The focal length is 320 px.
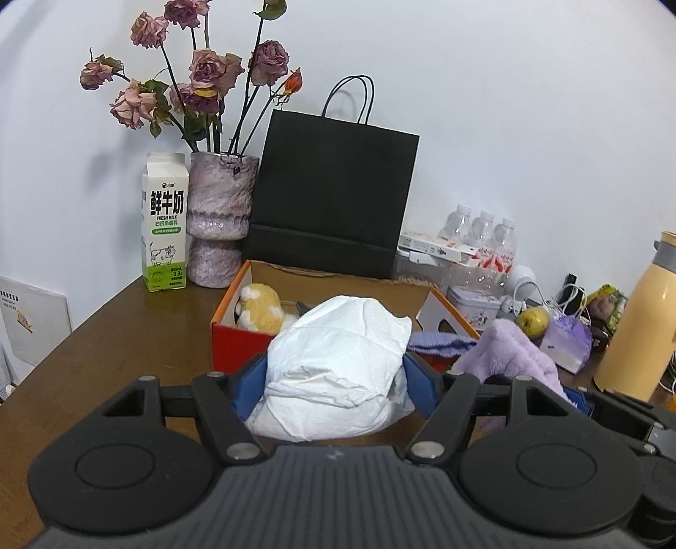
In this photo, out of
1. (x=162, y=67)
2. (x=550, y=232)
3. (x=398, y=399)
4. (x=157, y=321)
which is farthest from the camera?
(x=550, y=232)

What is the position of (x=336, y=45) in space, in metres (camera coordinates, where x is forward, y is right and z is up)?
(0.504, 0.001, 0.474)

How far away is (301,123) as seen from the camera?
0.47 m

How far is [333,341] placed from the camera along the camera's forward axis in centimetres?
13.8

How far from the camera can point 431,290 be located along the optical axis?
54.8cm

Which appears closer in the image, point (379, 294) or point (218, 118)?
point (218, 118)

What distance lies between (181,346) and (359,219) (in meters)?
0.34

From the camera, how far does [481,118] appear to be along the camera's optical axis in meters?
0.57

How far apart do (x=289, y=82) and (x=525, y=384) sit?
0.41m

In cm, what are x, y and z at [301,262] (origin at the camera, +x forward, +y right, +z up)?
(53.6, -6.0, 3.2)

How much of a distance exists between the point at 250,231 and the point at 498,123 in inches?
22.58

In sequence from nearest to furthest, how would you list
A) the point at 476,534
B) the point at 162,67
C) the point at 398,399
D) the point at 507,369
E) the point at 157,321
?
1. the point at 476,534
2. the point at 398,399
3. the point at 507,369
4. the point at 157,321
5. the point at 162,67

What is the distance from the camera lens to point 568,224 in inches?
25.87

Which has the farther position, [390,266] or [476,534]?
[390,266]

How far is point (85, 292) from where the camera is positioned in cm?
64.1

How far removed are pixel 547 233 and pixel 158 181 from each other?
852 mm

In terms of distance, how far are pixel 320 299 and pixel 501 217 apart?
45.7cm

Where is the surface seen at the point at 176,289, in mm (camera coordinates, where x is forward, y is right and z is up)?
(508, -282, -14)

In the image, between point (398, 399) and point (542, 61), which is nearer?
point (398, 399)

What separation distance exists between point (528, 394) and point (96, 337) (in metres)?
0.45

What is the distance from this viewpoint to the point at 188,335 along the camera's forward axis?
1.283ft

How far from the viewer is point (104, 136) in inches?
20.45

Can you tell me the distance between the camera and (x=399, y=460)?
56 mm
